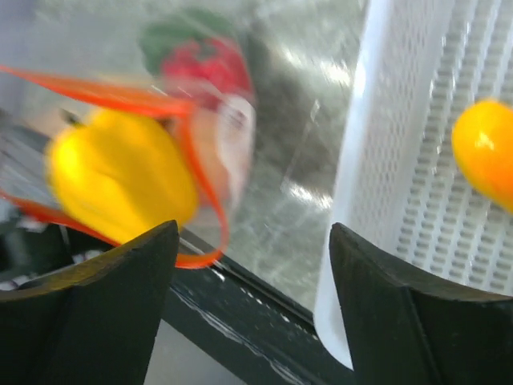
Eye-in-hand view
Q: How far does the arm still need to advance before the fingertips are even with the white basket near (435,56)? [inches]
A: 7.1 inches.
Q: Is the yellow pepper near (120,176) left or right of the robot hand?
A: Left.
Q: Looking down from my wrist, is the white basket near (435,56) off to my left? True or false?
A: False.
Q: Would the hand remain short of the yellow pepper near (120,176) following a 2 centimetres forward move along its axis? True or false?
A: True.
